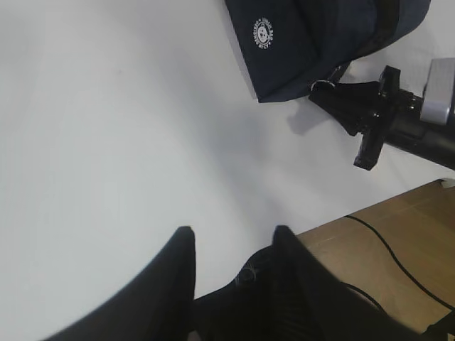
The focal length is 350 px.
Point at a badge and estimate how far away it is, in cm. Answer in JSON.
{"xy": [263, 33], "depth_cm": 41.5}
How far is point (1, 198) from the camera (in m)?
0.391
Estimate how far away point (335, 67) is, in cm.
37.6
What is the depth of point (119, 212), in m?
0.418
